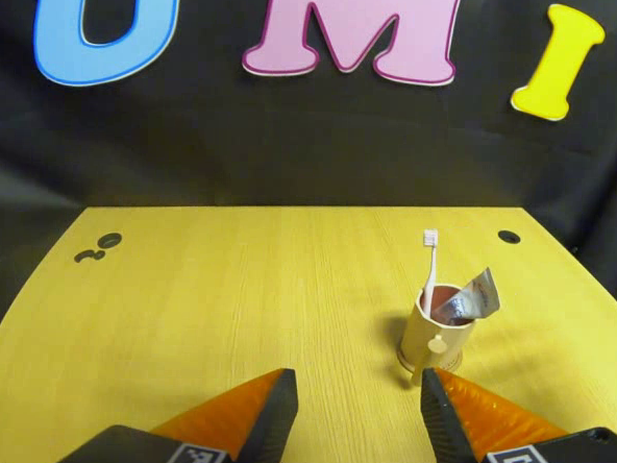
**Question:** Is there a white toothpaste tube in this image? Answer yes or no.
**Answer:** Yes

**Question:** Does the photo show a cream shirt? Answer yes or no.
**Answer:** No

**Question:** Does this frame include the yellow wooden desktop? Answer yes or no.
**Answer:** Yes

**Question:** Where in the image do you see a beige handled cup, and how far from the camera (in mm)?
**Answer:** x=433, y=336, 321 mm

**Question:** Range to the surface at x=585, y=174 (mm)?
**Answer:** 632 mm

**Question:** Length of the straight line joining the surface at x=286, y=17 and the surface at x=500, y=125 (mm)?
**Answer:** 471 mm

